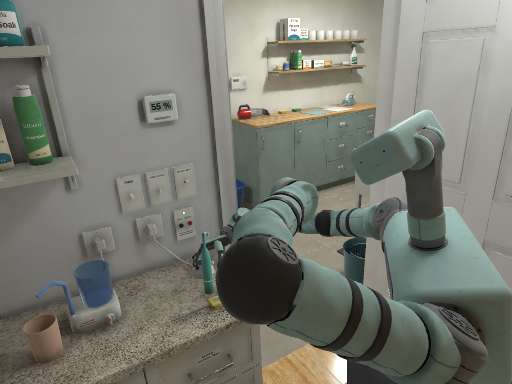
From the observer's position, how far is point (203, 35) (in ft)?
3.62

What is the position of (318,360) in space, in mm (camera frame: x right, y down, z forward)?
(334, 900, 1910)

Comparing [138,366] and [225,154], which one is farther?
[225,154]

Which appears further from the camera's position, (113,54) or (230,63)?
(230,63)

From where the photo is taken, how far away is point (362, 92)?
4803mm

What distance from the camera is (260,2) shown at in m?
3.69

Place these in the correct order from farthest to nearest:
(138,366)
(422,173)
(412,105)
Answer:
(412,105) → (138,366) → (422,173)

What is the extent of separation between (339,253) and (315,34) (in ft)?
8.55

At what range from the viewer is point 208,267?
1066 mm

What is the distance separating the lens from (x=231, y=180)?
4.253 ft

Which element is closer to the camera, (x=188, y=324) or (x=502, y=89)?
(x=188, y=324)

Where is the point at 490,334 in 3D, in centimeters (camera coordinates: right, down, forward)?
(35.7, 21.7, 54.4)

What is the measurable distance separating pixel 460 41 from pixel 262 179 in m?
2.47

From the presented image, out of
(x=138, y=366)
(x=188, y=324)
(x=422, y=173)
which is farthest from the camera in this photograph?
(x=188, y=324)

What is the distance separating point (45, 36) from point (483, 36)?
1407 mm

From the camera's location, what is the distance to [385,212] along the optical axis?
903 mm

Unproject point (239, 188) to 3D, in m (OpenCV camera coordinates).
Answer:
(-0.169, -0.036, 3.669)

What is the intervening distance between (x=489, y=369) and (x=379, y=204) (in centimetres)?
46.2

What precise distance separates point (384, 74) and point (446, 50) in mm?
320

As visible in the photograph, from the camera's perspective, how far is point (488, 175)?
1.38 metres

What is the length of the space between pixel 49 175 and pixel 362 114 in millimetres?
3817

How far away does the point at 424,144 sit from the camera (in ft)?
1.92

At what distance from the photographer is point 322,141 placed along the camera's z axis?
394.8 centimetres
